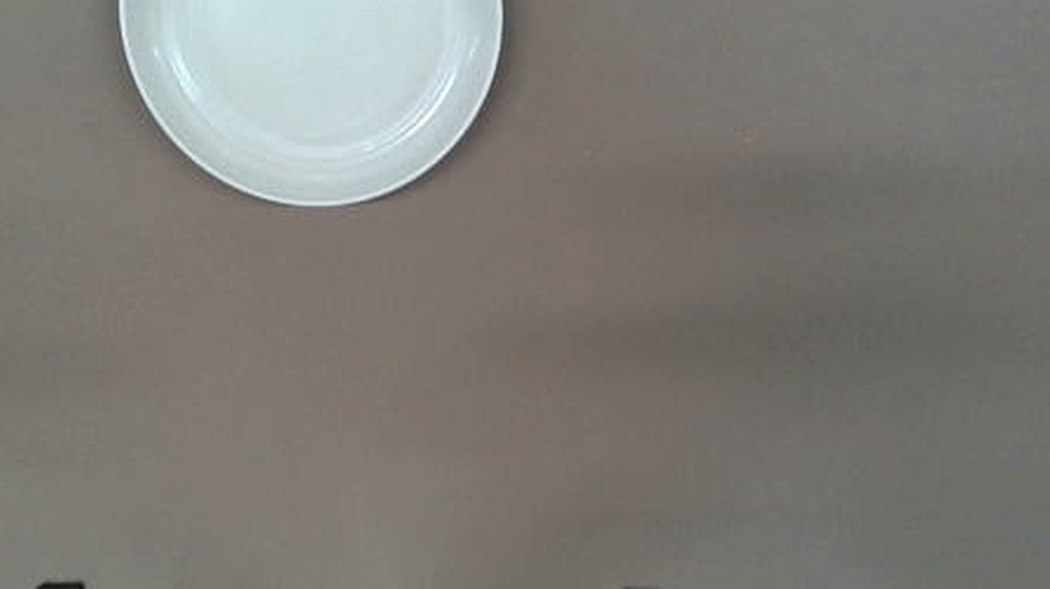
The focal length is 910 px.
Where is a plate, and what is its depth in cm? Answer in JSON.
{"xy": [314, 12], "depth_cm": 48.7}
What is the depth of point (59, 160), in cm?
51.8
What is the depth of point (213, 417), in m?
0.58
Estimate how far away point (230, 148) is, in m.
0.50
